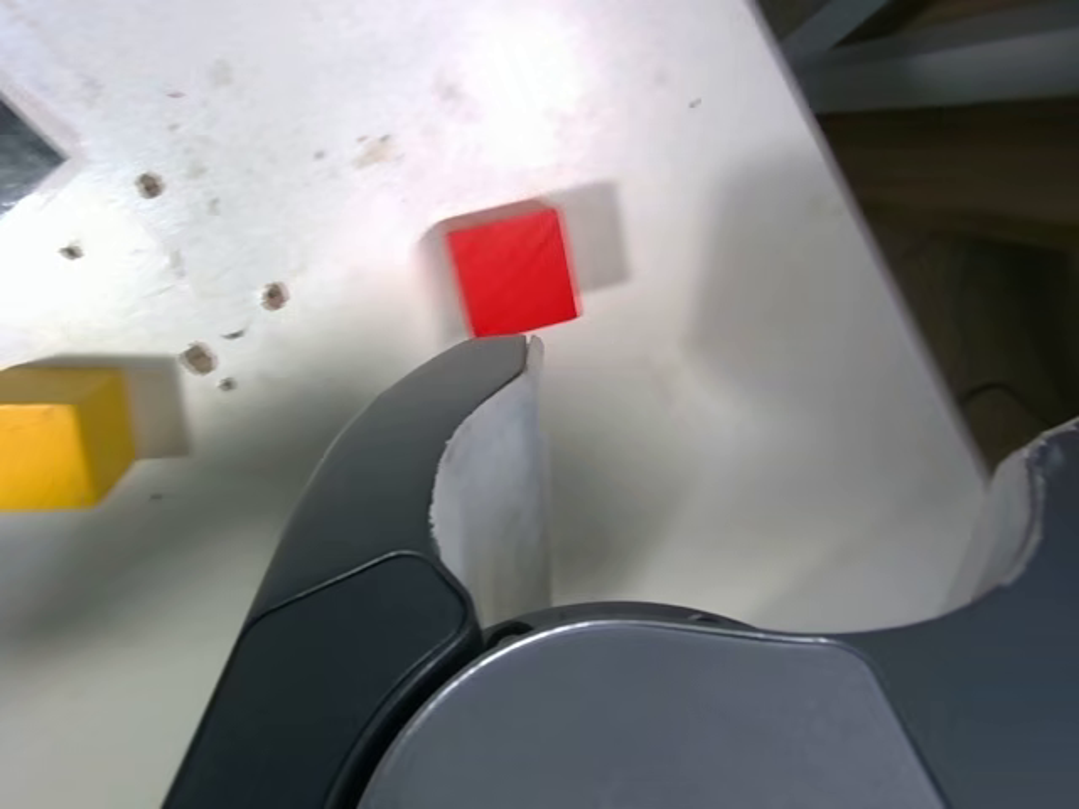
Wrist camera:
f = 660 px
After img = np.flipud(img), which side of the yellow cube at (59, 439) is the red cube at (511, 270) on, right or left? Answer: right
Moving the yellow cube at (59, 439) the greatest distance sideways to touch a side border, which border, right or left, would it touch? Answer: right
